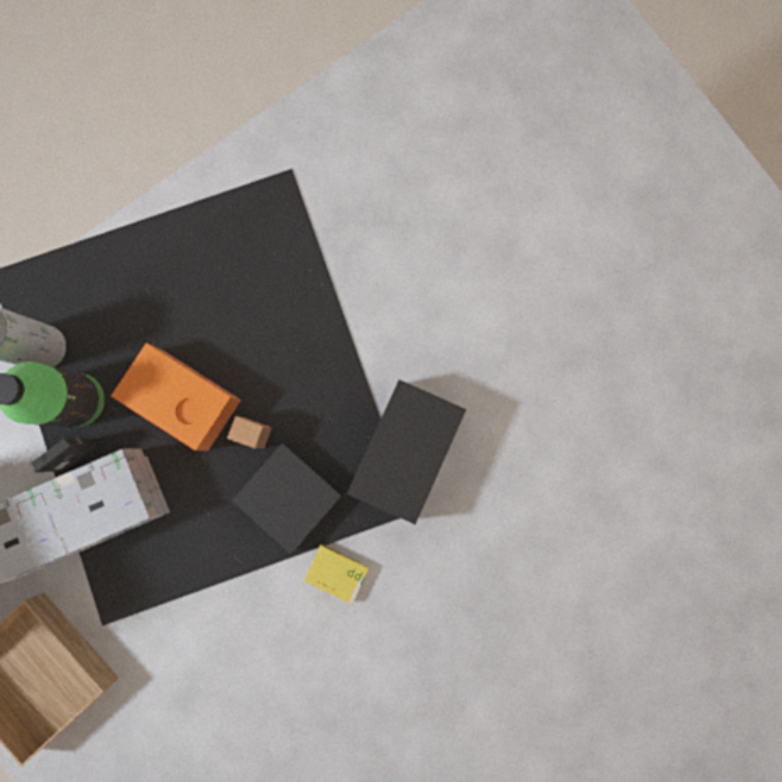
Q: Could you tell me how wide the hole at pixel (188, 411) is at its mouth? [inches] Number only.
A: 1
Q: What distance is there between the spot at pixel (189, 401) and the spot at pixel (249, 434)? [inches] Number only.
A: 3
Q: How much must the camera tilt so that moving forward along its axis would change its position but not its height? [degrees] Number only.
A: 85
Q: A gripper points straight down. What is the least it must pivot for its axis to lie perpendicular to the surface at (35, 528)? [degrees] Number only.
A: 0
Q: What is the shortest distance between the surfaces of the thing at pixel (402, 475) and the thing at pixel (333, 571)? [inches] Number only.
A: 3
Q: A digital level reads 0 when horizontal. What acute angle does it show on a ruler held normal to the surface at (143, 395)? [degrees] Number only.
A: 90
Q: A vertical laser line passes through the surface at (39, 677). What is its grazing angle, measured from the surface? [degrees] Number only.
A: 90
